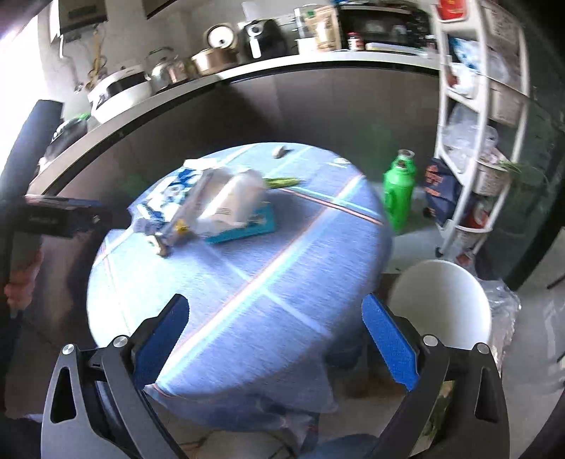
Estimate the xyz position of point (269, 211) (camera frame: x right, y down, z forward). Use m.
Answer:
(-0.011, -0.036, 0.305)

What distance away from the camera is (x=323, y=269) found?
0.23m

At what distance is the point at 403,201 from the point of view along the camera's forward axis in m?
0.79

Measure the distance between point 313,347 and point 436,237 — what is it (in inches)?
39.97

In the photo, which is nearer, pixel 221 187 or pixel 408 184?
pixel 221 187

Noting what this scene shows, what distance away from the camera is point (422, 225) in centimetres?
92.4

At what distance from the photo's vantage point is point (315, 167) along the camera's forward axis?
1.264ft

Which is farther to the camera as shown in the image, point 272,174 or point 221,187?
point 272,174

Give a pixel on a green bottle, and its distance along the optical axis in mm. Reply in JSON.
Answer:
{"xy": [399, 198], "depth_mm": 785}

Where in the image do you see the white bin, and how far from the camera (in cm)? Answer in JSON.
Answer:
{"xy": [441, 311], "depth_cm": 32.7}

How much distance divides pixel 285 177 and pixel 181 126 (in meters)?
0.71

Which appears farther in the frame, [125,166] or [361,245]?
[125,166]

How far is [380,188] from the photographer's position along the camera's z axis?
1.14 metres

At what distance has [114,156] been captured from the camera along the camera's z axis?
0.53 meters

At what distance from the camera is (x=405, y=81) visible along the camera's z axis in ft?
2.26

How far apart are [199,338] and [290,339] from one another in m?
0.10

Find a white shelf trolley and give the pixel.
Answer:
(473, 141)

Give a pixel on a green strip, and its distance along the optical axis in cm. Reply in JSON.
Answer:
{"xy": [283, 182], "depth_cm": 36.5}

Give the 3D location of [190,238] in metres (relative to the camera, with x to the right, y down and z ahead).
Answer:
(-0.135, 0.002, 0.318)

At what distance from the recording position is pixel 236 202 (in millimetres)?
254

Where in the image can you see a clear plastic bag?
[505,311]

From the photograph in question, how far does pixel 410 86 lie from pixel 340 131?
468 millimetres
